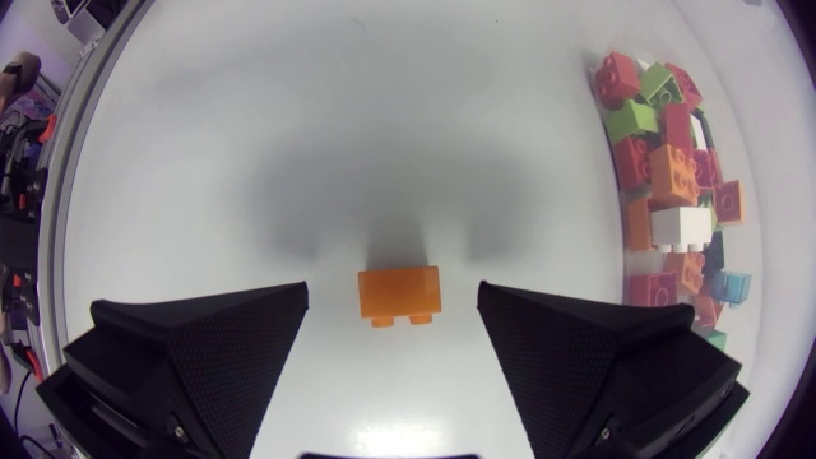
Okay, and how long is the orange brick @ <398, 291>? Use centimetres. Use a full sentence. Tip to tip, the orange brick @ <398, 291> measures about 3.1 cm.
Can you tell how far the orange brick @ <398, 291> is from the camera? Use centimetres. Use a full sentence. The orange brick @ <398, 291> has a depth from the camera of 11.0 cm.
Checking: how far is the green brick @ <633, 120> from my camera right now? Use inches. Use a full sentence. The depth of the green brick @ <633, 120> is 5.0 in.
